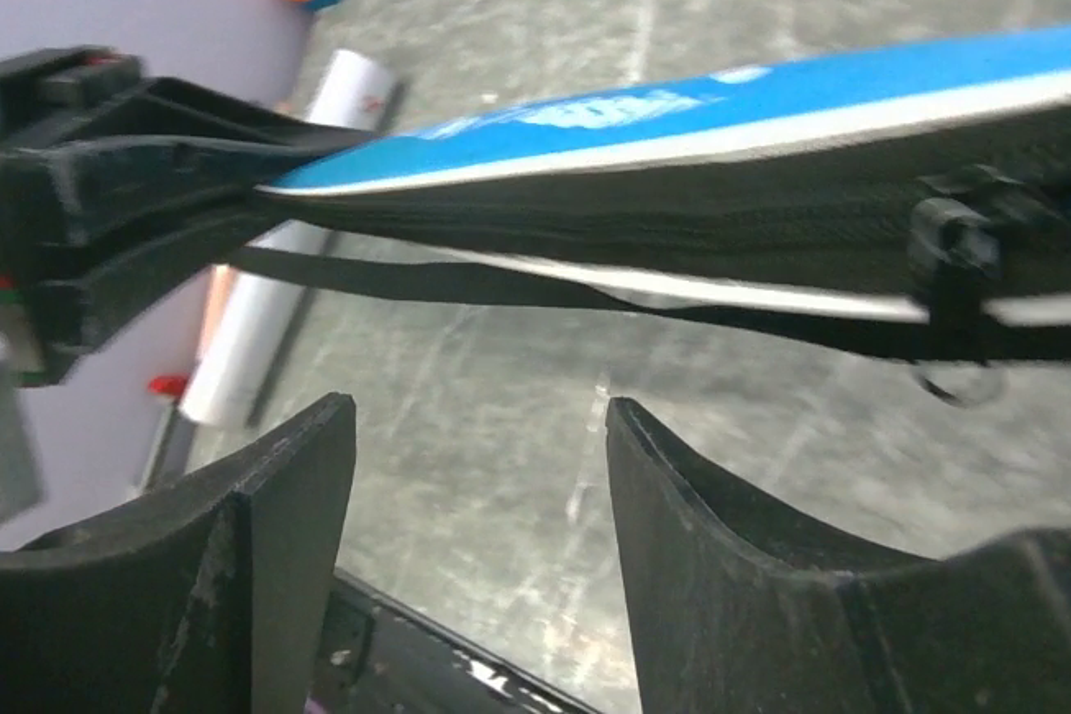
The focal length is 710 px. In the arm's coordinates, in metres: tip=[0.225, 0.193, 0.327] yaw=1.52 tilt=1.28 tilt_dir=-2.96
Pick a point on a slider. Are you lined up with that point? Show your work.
Slider: at (953, 247)
Going straight down, the gripper lands at: (857, 500)
Gap right in the image: about 0.090 m
Gap up in the image: about 0.008 m
Image right, in the arm's axes = (cos(yaw), sin(yaw)) = (cos(1.52), sin(1.52)) = (0.051, 0.999)
Image up, in the arm's axes = (-sin(yaw), cos(yaw)) = (-0.999, 0.051)
Move = gap right * image right + gap up * image up = 0.090 * (0.051, 0.999) + 0.008 * (-0.999, 0.051) = (-0.003, 0.090) m
New position = tip + move = (0.225, 0.193) + (-0.003, 0.090) = (0.222, 0.283) m
Distance to move = sqrt((-0.003)^2 + 0.090^2) = 0.090 m
Lined up (within 0.02 m)? 0.090 >= 0.02, so no
